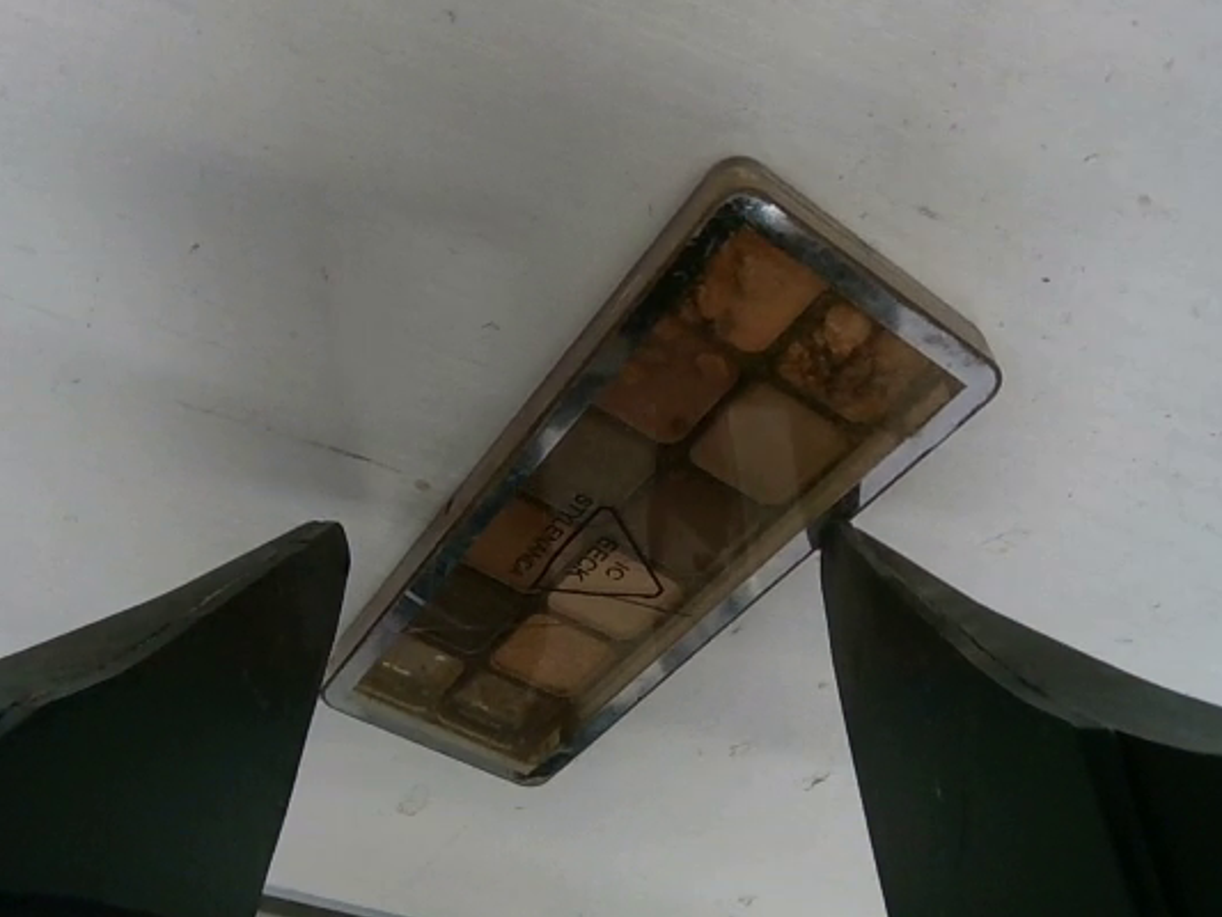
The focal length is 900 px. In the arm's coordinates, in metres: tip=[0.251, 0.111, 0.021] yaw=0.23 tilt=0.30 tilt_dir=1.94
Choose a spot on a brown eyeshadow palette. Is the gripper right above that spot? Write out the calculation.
Brown eyeshadow palette: at (769, 372)
Where the gripper would land: (584, 523)
Gap right in the picture ≈ 0.029 m
Gap up in the picture ≈ 0.031 m
Picture right, in the arm's axes = (cos(yaw), sin(yaw)) = (cos(0.23), sin(0.23)) = (0.974, 0.228)
Picture up, in the arm's axes = (-sin(yaw), cos(yaw)) = (-0.228, 0.974)
Move = gap right * picture right + gap up * picture up = 0.029 * (0.974, 0.228) + 0.031 * (-0.228, 0.974) = (0.021, 0.037) m
Goal = tip + move = (0.251, 0.111) + (0.021, 0.037) = (0.272, 0.148) m
Distance to move = sqrt(0.021^2 + 0.037^2) = 0.043 m
Lined up (within 0.02 m)? 0.043 >= 0.02, so no
